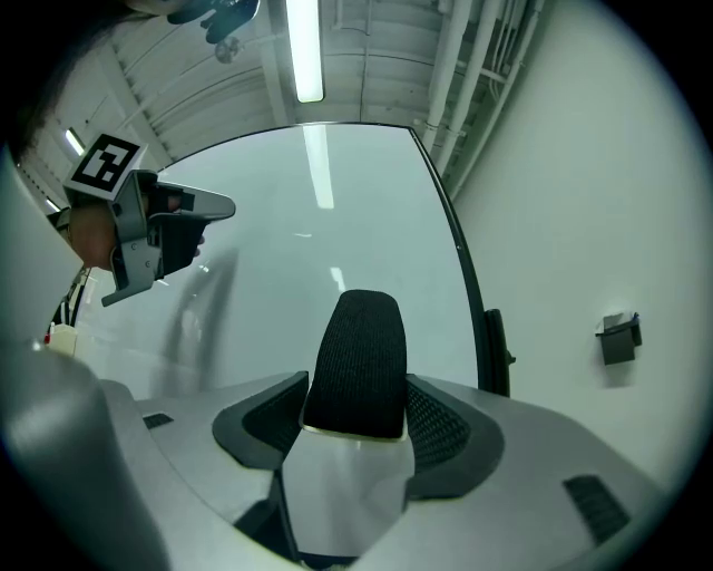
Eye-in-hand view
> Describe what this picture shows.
A fisheye view from a gripper shows a black, ribbed block between its jaws in front of a large whiteboard, with another hand-held gripper at left and a white ceiling with lights and pipes above.
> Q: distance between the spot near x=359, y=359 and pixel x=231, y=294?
167 mm
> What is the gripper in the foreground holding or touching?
a black eraser-like block
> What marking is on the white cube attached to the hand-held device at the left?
It has a black-and-white square fiducial marker on it.
